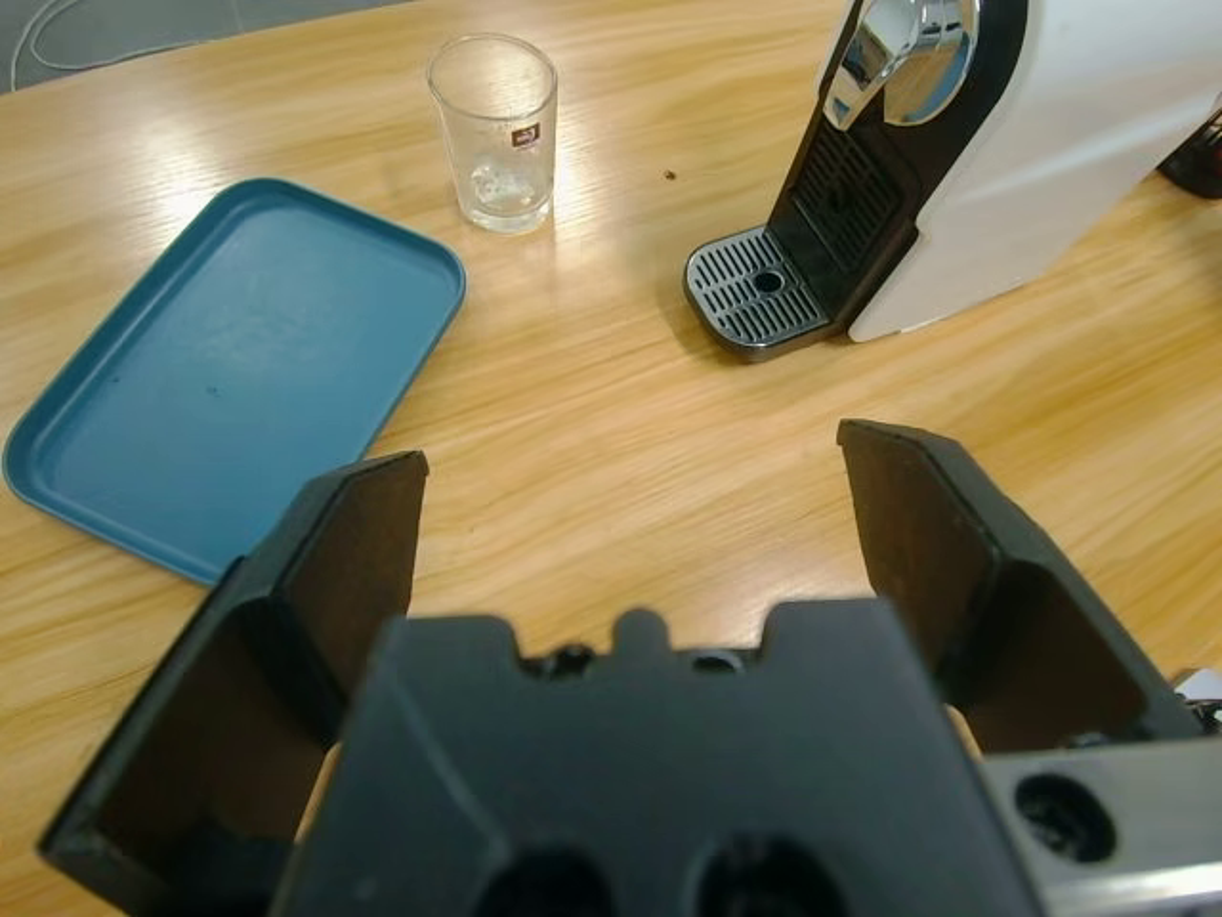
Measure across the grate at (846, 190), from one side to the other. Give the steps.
Physical size ≈ 5.1 cm
Edges: (810, 225), (874, 164)
Size in pixels = √((874 − 810)² + (225 − 164)²) = 88 px
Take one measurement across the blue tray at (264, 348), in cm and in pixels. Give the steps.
Physical size ≈ 24.0 cm
Edges: (105, 538), (377, 217)
Size in pixels = √((377 − 105)² + (538 − 217)²) = 421 px
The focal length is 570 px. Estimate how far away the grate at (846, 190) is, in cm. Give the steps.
Depth = focal length × physical size / size in pixels = 570 × 5.1 / 88 = 33.0 cm
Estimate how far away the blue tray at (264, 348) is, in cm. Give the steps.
Depth = focal length × physical size / size in pixels = 570 × 24.0 / 421 = 32.5 cm
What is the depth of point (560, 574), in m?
0.31
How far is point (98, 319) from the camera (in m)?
0.33
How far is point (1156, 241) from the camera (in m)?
0.46
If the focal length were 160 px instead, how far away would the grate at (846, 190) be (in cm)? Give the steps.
Depth = focal length × physical size / size in pixels = 160 × 5.1 / 88 = 9.3 cm
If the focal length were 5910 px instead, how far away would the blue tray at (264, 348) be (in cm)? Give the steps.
Depth = focal length × physical size / size in pixels = 5910 × 24.0 / 421 = 336.9 cm
